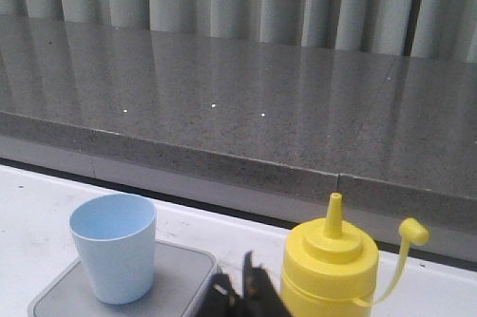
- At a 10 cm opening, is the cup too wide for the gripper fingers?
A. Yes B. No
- B.
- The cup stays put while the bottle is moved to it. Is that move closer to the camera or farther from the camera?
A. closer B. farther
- B.
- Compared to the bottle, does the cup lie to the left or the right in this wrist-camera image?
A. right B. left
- B.
